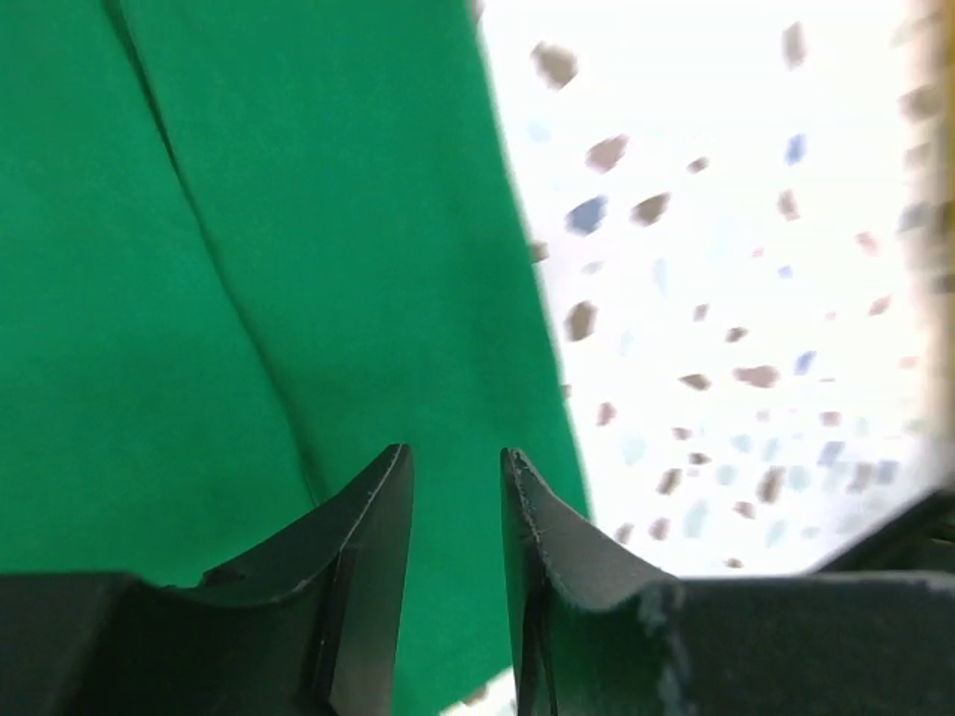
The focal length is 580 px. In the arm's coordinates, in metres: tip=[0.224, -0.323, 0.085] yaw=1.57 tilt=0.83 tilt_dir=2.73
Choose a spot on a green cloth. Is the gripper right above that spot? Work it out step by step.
Green cloth: at (266, 276)
Spot straight below the gripper: (394, 418)
Offset right in the image ≈ -0.040 m
Offset up in the image ≈ 0.047 m
Image right, in the arm's axes = (cos(yaw), sin(yaw)) = (cos(1.57), sin(1.57)) = (0.001, 1.000)
Image up, in the arm's axes = (-sin(yaw), cos(yaw)) = (-1.000, 0.001)
Move = offset right · image right + offset up · image up = -0.040 · (0.001, 1.000) + 0.047 · (-1.000, 0.001) = (-0.047, -0.040) m
New position = tip + move = (0.224, -0.323) + (-0.047, -0.040) = (0.177, -0.363) m
Length of the move = √((-0.047)² + (-0.040)²) = 0.062 m
Lined up (within 0.02 m)? 0.062 ≥ 0.02, so no
